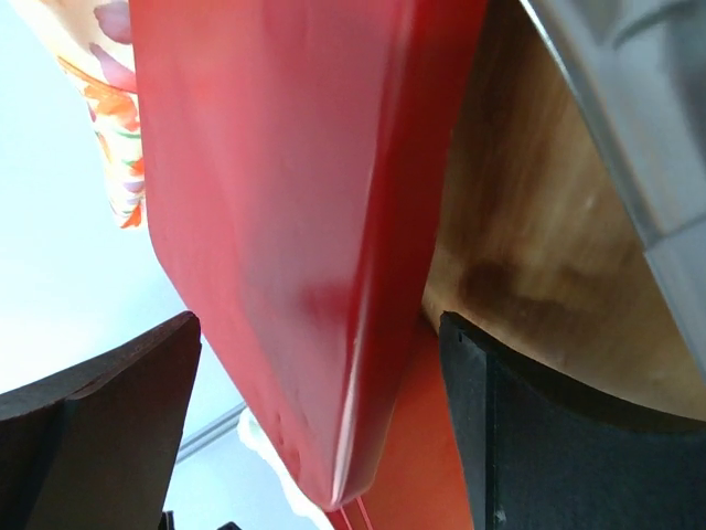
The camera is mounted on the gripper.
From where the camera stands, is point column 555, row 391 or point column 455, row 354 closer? Comparing how far point column 555, row 391 and point column 455, row 354 are from the camera, the nearer is point column 555, row 391.
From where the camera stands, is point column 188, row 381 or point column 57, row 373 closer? Comparing how far point column 188, row 381 and point column 57, row 373 are from the camera, the nearer is point column 57, row 373.
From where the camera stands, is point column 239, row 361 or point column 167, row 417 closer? Comparing how far point column 239, row 361 and point column 167, row 417 are from the camera, the nearer is point column 167, row 417.
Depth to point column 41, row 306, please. The photo places point column 41, row 306 at a depth of 61.4 cm.
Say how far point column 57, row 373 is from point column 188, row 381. Between point column 57, row 373 and point column 188, row 381, the distance is 4.4 cm.
